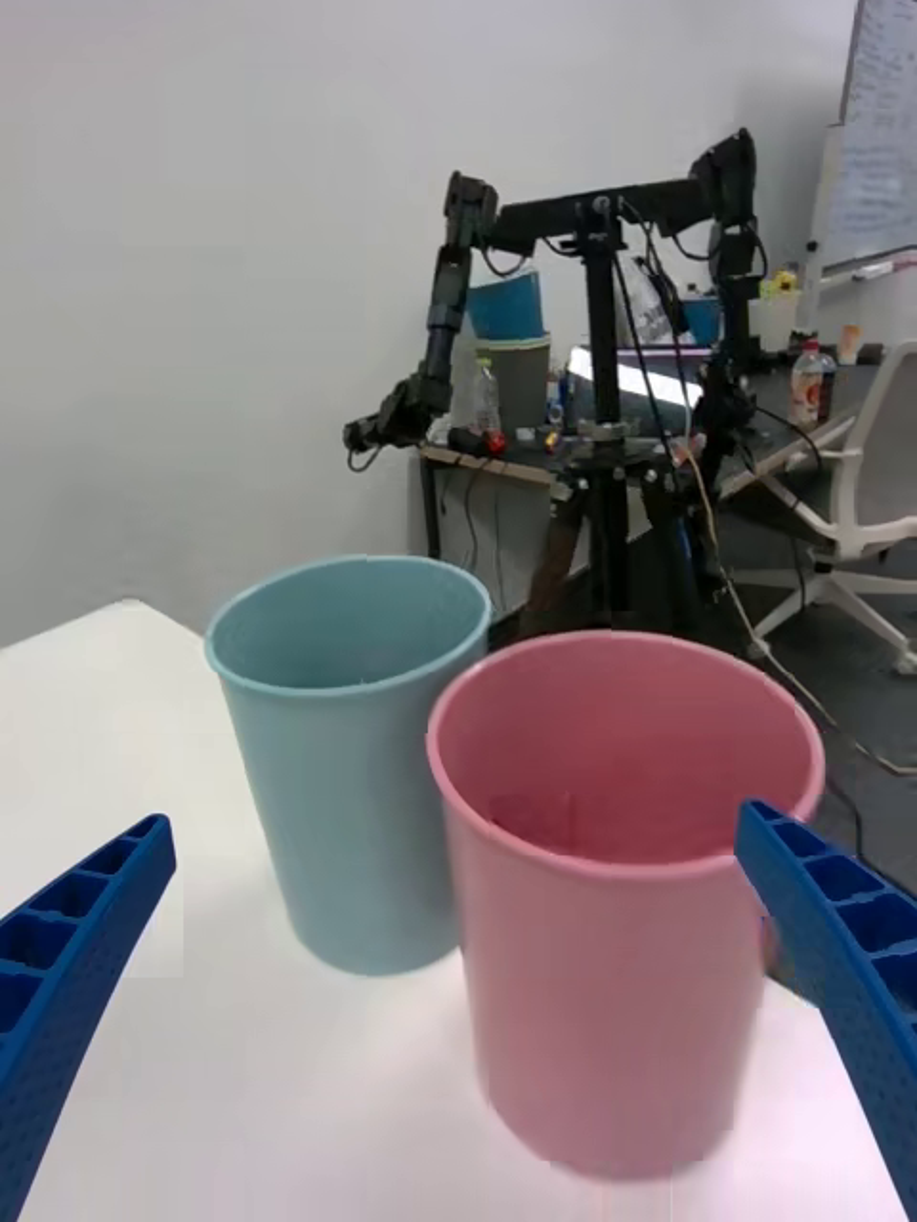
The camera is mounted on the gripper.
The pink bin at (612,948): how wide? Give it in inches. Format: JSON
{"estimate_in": 5.0}
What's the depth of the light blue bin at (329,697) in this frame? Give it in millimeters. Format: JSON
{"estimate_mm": 365}
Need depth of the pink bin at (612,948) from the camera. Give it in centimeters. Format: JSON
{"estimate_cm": 27.5}
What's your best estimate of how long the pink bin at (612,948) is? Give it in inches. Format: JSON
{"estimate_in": 10.4}
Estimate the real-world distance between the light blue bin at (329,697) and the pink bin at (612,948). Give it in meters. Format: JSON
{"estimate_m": 0.170}
